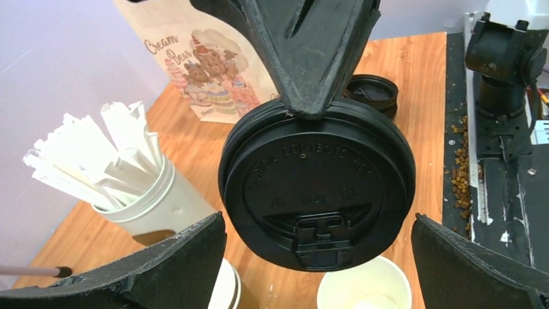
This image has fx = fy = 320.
Does the cup at column 365, row 295 lie closer than 48 cm to the tips of the claw? Answer yes or no.
Yes

How far away does the lid at column 316, row 176 sit from the point where this was shot, in centimetres? Digits only.
12.9

